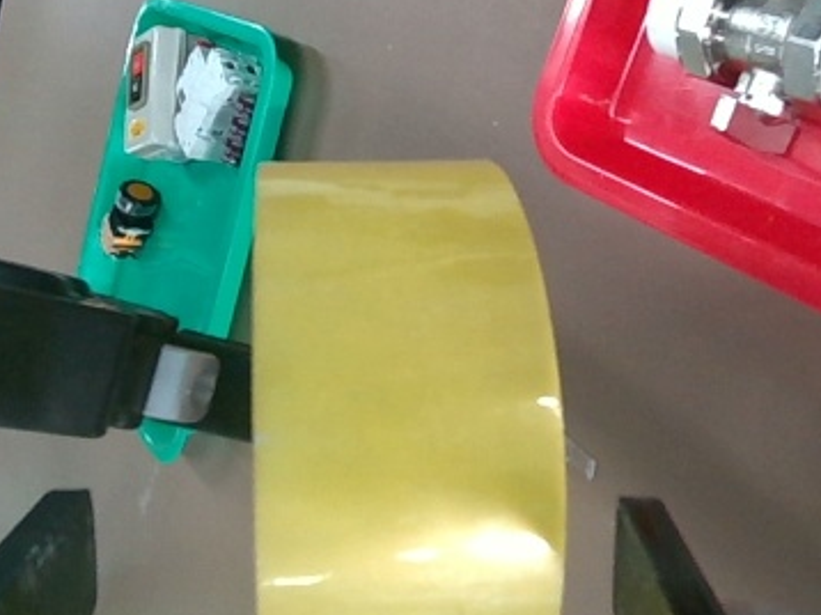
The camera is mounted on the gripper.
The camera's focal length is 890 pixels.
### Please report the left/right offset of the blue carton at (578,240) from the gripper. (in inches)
not visible

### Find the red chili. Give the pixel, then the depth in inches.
red chili not visible

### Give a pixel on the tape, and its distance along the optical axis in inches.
(407,423), 4.5 in

